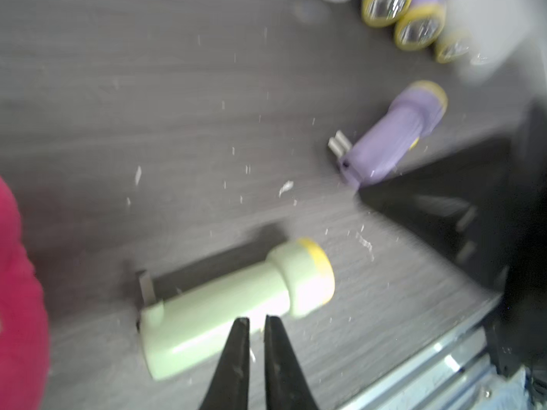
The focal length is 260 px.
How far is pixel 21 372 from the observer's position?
9.6 cm

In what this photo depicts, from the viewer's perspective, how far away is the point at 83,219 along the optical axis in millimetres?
143

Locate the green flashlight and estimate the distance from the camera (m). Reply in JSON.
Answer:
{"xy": [237, 308], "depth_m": 0.153}

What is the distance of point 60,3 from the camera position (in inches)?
5.46

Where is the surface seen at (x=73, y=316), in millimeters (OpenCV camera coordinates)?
(-112, 58, 140)

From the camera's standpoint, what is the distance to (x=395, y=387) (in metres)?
0.264

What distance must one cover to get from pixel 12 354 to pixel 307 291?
142mm

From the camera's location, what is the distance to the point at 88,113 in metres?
0.145

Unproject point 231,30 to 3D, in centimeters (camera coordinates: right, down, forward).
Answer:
(-3.3, -12.9, 19.4)

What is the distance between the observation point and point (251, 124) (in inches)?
7.84

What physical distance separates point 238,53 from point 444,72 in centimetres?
28.5

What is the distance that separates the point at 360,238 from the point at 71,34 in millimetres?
262

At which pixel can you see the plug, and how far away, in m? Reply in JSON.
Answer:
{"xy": [145, 286], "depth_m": 0.154}

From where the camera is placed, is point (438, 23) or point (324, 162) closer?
point (324, 162)

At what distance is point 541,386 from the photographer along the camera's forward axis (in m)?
0.388

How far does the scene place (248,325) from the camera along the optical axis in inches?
3.60

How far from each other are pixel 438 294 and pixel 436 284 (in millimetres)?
11

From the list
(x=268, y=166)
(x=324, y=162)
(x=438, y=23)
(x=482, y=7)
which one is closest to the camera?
(x=268, y=166)

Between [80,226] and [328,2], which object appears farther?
[328,2]
